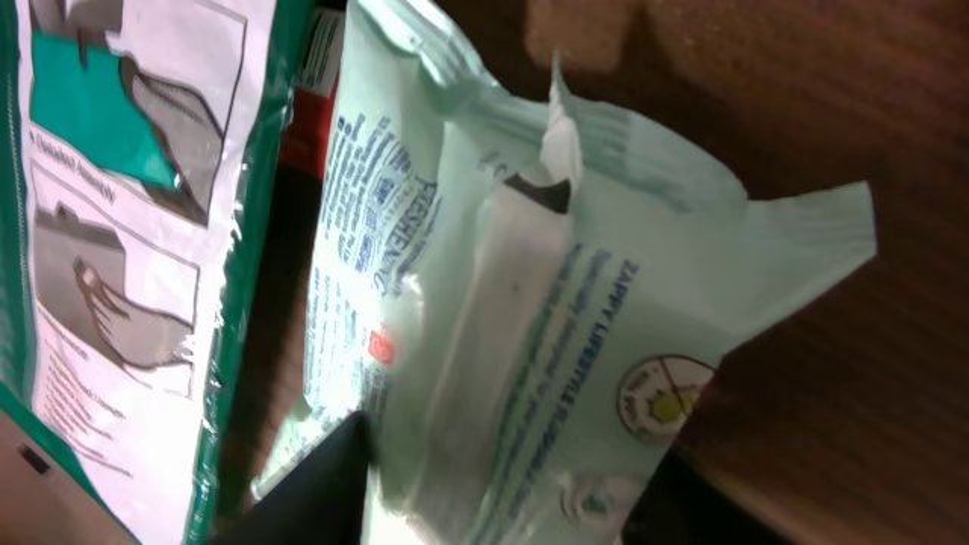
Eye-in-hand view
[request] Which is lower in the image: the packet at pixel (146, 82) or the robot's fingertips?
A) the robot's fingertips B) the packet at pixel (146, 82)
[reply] A
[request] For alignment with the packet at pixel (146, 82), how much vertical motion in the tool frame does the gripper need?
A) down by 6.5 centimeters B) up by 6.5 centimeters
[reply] B
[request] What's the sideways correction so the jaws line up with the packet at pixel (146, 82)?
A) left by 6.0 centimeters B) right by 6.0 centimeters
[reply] A
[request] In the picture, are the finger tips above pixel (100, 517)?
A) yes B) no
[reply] A
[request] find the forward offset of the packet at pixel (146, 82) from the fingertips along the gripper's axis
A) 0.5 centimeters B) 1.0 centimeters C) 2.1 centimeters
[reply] C
